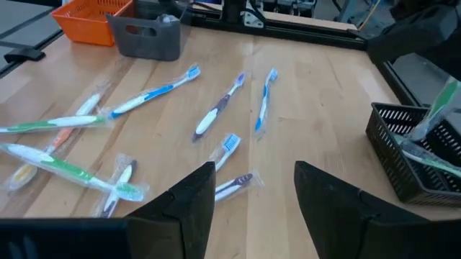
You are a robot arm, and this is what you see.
**Question:** If this photo were flipped top-to-bottom, on which side would the dark basket near column 434, row 182 appear, left or right?
**Answer:** Right

**Question:** Working up from the photo's lower edge, would the green-and-white toothbrush near column 130, row 193 be met sooner than the blue-and-white toothbrush near column 148, row 96?
**Answer:** Yes

**Question:** If the camera faces along -z, as in OpenGL, which would have the smaller z coordinate, the blue-and-white toothbrush near column 148, row 96 or the green-and-white toothbrush near column 130, row 193?
**Answer:** The blue-and-white toothbrush

